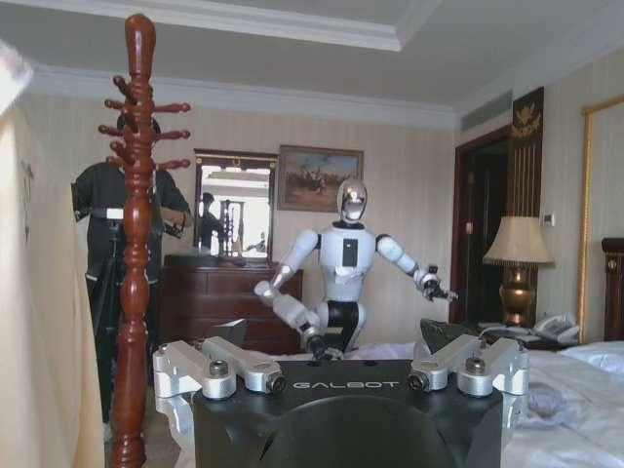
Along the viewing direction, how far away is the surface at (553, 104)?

8.6 ft

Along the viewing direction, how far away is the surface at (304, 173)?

11.9 ft

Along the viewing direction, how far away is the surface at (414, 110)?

12.6 ft

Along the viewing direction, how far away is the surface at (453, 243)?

12.6 ft

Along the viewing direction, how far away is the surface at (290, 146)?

11.9 ft

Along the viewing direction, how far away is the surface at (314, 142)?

12.1 ft

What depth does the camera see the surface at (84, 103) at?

10.9 ft

